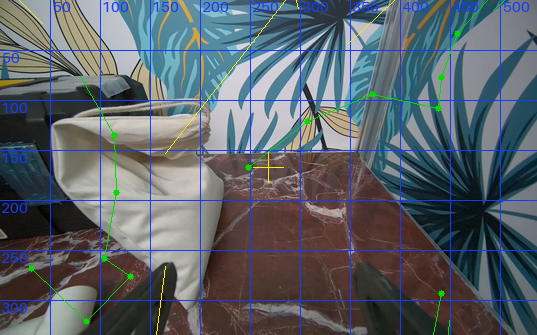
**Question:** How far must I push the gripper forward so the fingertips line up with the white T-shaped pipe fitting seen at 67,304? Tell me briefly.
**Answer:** 0.038 metres from the fingertips.

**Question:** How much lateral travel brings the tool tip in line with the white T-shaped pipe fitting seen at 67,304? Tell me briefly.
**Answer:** Just about 0.184 metres left.

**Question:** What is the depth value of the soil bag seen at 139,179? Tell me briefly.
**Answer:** Approximately 0.189 metres.

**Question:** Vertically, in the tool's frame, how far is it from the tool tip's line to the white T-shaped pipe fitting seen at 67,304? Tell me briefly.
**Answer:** Shift 0.100 metres down to line up.

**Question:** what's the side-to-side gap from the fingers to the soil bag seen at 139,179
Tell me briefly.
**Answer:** 0.126 metres left, roughly.

